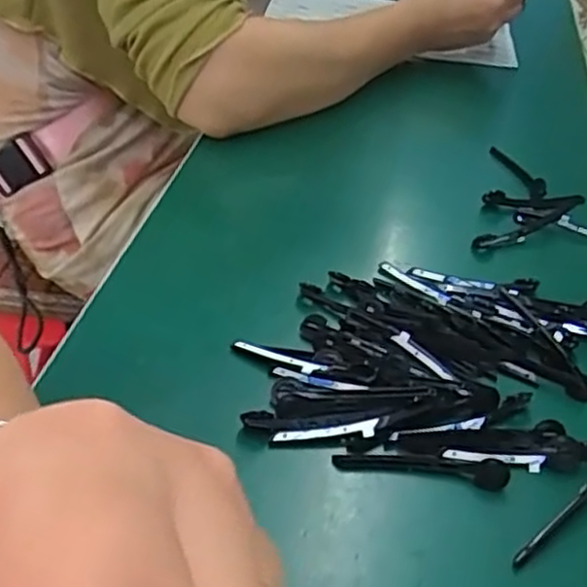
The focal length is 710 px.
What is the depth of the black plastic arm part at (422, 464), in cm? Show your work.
Edge pixels: (332, 464), (510, 476)
Physical size ≈ 7.6 cm
Size in the image = √((510 - 332)² + (476 - 464)²) = 178 px
Depth = focal length · physical size / size in the image = 710 · 7.6 / 178 = 30.3 cm
